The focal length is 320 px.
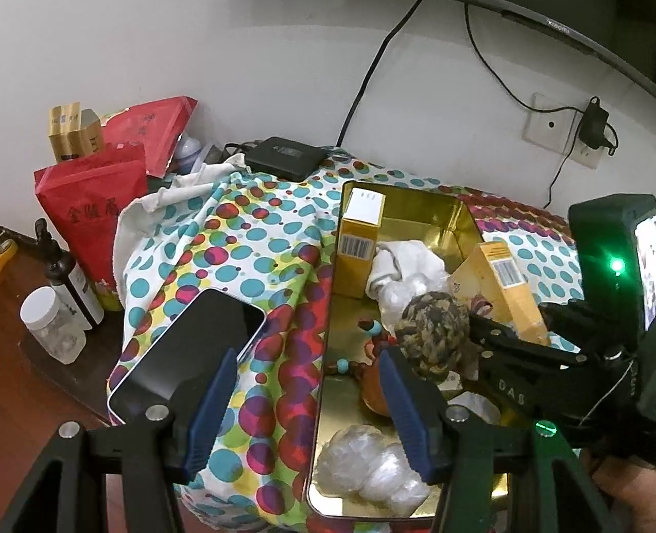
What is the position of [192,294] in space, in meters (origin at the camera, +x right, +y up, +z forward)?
(-0.134, -0.028, 0.293)

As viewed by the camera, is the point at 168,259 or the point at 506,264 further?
the point at 168,259

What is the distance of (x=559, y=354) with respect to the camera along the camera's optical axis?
13.6 cm

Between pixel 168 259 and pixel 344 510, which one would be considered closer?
pixel 344 510

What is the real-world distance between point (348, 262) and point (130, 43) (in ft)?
2.096

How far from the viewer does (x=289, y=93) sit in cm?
48.0

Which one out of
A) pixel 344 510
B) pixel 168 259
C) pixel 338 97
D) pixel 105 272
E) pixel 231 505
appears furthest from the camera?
pixel 338 97

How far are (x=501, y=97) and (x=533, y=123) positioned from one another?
71mm

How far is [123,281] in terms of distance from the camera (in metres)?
0.330

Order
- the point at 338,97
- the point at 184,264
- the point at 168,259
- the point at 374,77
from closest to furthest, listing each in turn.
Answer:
1. the point at 184,264
2. the point at 168,259
3. the point at 374,77
4. the point at 338,97

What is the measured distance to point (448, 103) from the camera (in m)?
0.433

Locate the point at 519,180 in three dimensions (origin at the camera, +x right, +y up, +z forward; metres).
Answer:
(0.348, 0.153, 0.479)

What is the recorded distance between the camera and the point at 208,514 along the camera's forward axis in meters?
0.202

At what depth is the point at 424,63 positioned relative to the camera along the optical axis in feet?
1.308

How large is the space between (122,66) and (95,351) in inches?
22.78

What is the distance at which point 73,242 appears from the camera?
340 millimetres

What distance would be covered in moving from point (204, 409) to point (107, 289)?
44.0 centimetres

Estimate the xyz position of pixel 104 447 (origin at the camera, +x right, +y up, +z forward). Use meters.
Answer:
(-0.058, -0.048, 0.057)

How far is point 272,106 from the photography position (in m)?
0.502

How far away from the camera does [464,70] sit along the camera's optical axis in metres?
0.388

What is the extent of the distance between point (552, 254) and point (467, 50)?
1.101 feet

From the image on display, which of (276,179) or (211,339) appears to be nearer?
(211,339)

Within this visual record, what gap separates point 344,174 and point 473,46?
0.306 m
